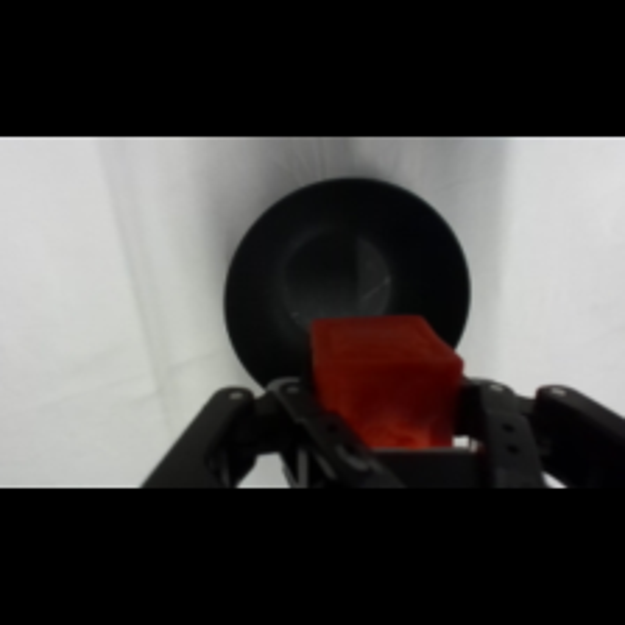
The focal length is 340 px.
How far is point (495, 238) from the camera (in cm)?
29.3
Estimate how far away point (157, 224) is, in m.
0.28
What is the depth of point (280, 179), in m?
0.27
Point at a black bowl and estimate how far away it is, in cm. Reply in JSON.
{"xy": [336, 249], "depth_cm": 28.8}
